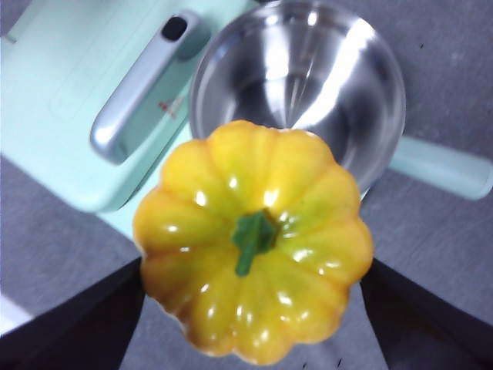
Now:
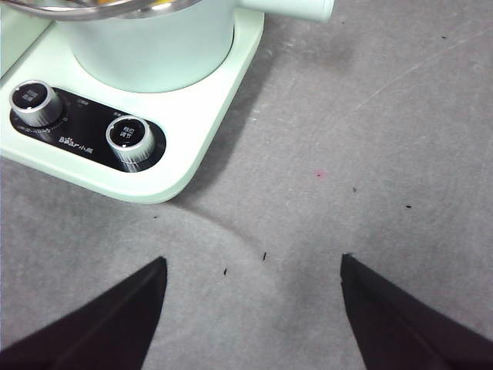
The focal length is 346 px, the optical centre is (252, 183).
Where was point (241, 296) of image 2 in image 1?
out of view
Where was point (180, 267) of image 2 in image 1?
hidden
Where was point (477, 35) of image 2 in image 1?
out of view
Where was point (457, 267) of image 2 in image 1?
out of view
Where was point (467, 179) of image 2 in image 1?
out of view
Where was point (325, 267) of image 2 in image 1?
out of view
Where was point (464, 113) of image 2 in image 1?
out of view
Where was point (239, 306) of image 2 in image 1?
out of view
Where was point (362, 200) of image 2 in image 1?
hidden
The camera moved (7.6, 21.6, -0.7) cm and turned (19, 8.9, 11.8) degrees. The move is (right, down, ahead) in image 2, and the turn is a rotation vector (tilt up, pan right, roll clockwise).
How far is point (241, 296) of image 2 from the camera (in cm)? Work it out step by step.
Same point in image 1: out of view, so can't triangulate
Estimated depth ~ 29.5 cm
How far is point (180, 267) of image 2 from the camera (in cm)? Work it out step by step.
Same point in image 1: hidden, so can't triangulate
Estimated depth ~ 30.2 cm
